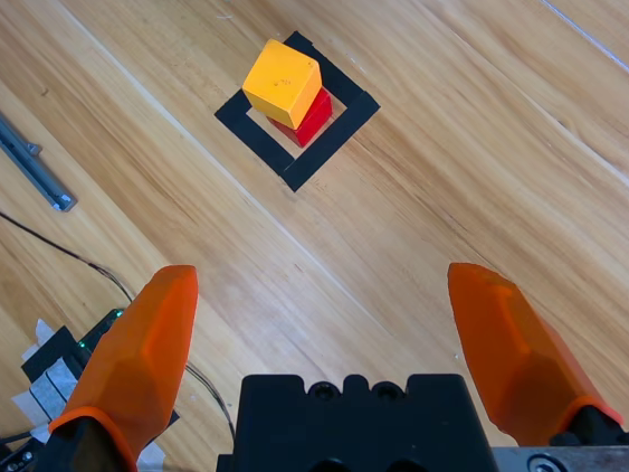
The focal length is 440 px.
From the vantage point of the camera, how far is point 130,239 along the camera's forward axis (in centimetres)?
38.2

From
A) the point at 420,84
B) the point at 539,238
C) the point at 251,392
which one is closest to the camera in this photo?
the point at 251,392

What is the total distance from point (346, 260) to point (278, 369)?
0.349 ft

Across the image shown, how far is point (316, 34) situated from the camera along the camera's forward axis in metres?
0.387

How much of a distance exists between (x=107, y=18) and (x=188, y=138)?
0.143m

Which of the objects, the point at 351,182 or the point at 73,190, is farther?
the point at 73,190

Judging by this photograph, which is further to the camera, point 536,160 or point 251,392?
point 536,160

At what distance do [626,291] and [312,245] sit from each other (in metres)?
0.247

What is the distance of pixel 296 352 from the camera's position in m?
0.358

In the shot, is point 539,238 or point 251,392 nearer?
point 251,392

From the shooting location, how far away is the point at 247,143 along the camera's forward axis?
382 mm

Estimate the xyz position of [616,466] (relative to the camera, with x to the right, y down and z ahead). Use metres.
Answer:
(0.054, 0.041, 0.077)

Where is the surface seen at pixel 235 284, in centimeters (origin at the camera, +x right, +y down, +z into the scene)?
(-6.7, 4.1, 36.9)

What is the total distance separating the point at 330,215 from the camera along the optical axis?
0.368 metres

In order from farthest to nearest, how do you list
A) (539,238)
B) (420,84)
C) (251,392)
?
(420,84)
(539,238)
(251,392)

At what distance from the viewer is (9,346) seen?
0.382 m

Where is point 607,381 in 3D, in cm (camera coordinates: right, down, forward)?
(22.5, 11.2, 33.2)

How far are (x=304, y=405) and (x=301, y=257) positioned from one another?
0.941ft

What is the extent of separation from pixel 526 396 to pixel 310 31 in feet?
1.181

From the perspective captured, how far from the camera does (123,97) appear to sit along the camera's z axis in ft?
1.307

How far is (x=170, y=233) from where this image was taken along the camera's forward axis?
1.245ft

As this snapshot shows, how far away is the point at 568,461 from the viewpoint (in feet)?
0.253

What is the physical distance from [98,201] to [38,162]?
0.072 metres
